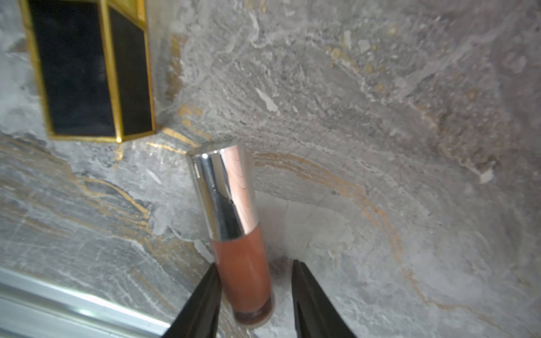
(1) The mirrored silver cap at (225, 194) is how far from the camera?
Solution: Looks like 2.8 inches.
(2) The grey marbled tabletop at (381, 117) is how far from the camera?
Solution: Looks like 3.3 inches.
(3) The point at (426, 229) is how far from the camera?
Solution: Looks like 3.9 inches.
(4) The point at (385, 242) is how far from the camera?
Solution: Looks like 3.9 inches.
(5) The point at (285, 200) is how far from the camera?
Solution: Looks like 3.6 inches.
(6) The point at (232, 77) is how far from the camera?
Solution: Looks like 3.0 inches.
